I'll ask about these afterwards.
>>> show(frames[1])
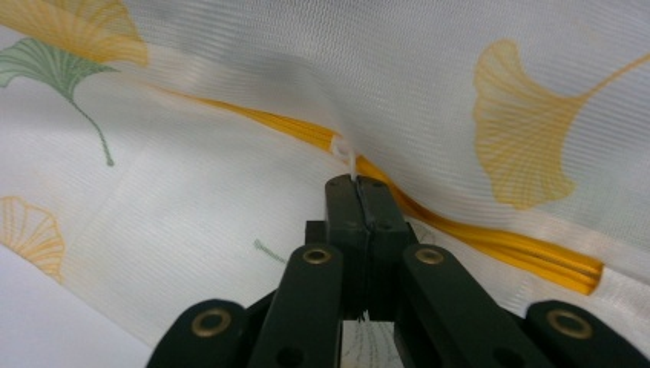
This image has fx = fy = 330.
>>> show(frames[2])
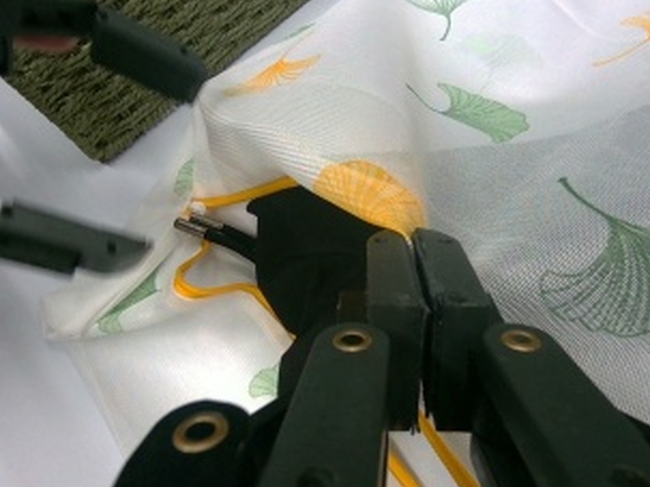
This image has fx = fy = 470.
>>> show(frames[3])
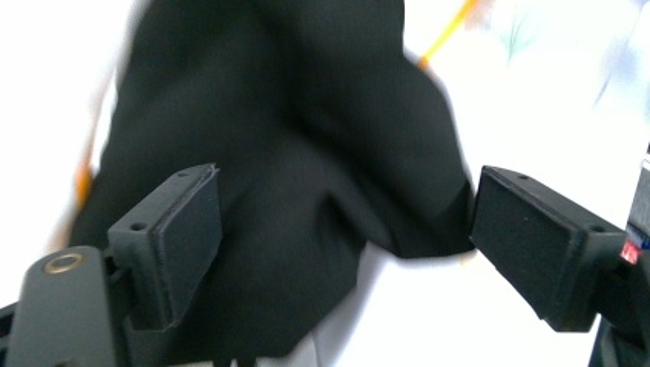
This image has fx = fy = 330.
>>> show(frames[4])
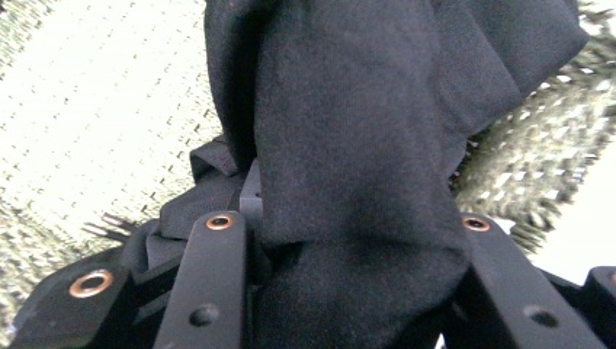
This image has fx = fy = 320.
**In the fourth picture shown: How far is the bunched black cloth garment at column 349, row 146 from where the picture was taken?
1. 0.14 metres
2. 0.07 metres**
2. 0.07 metres

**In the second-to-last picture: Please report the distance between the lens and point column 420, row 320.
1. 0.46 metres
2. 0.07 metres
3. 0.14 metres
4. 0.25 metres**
3. 0.14 metres

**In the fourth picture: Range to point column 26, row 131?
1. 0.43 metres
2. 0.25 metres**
2. 0.25 metres

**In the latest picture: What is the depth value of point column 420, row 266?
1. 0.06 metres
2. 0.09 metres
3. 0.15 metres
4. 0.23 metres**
1. 0.06 metres

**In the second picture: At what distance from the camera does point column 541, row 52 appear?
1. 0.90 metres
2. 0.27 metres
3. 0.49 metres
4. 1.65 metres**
2. 0.27 metres

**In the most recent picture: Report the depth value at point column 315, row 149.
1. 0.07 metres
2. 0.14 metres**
1. 0.07 metres

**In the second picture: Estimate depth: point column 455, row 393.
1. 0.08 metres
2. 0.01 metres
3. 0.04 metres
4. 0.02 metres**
1. 0.08 metres

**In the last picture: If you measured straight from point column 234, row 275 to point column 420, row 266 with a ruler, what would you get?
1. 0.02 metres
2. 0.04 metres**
2. 0.04 metres

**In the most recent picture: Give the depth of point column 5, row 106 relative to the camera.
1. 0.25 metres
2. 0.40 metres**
1. 0.25 metres

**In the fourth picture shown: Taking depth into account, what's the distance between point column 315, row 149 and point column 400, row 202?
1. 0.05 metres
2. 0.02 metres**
2. 0.02 metres

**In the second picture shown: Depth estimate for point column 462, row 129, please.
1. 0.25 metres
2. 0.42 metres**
1. 0.25 metres

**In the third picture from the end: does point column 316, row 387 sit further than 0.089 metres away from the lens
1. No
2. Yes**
1. No

